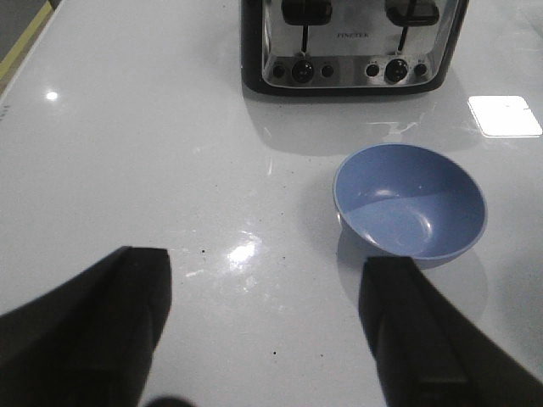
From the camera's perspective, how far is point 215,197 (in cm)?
44.0

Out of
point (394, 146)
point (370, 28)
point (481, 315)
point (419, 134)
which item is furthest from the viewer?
point (419, 134)

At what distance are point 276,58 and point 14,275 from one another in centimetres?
35.4

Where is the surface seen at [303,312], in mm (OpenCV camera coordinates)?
(27, 110, 360)

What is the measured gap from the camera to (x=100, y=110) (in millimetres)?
530

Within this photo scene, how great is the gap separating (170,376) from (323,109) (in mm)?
352

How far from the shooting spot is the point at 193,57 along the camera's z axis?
607 mm

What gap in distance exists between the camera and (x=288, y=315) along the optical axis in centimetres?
35.8

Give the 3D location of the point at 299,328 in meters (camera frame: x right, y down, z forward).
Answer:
(0.023, 0.121, 0.351)

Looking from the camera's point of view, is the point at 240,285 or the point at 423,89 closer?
the point at 240,285

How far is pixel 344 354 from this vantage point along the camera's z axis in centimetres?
33.8

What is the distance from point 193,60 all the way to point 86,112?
0.166 meters

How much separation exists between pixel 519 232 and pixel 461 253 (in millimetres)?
125

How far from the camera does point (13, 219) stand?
1.382 ft

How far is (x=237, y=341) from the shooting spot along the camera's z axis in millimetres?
344

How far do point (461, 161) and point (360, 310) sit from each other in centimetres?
41.6

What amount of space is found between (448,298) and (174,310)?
24.0cm

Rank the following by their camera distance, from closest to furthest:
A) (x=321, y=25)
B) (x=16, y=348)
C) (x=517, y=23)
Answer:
(x=16, y=348), (x=321, y=25), (x=517, y=23)

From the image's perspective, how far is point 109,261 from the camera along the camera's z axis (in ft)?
0.332

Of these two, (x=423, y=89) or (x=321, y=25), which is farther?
(x=423, y=89)

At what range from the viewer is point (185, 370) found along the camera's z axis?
32.9 centimetres

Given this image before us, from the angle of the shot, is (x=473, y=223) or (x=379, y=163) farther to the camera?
(x=379, y=163)

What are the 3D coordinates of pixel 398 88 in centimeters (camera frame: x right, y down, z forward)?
(15.7, -12.0, 52.0)
